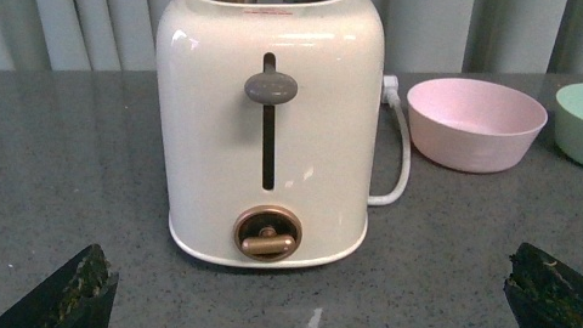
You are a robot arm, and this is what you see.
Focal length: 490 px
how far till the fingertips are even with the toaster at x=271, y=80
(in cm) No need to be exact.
That'd be 13 cm.

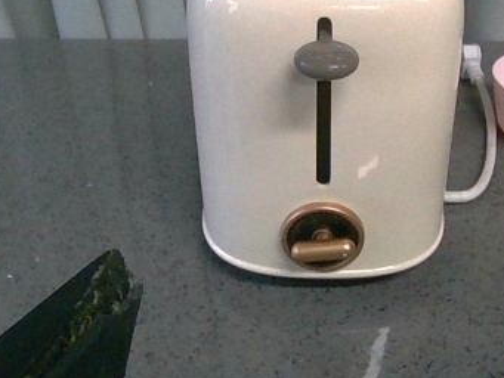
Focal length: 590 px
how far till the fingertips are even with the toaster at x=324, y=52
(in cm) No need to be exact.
That'd be 13 cm.

